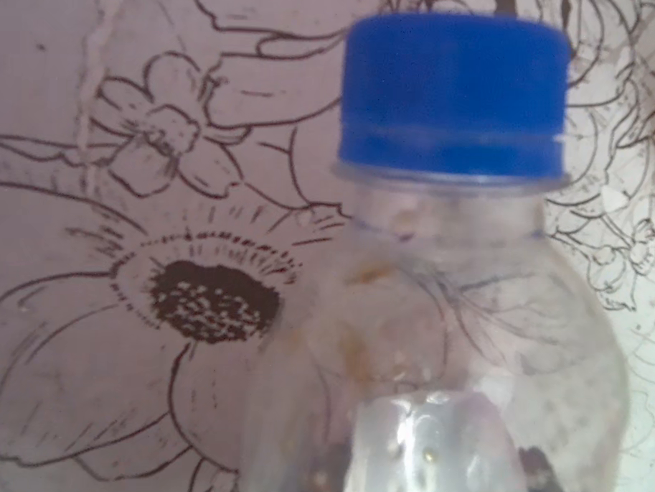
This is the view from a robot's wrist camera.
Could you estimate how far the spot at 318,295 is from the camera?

10.2 centimetres.

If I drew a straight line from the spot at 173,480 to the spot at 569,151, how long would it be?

10.5 centimetres.

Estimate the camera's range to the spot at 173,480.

10.9 centimetres.

